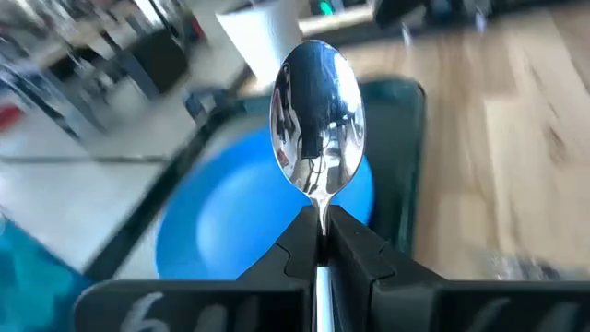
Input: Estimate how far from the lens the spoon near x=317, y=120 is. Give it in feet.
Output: 0.3
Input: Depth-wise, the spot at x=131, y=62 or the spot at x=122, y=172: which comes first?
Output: spot at x=122, y=172
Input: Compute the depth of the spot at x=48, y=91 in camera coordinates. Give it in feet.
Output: 9.9
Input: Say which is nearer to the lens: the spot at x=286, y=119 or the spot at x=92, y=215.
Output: spot at x=286, y=119
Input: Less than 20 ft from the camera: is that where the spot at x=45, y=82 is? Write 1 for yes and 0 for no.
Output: 1
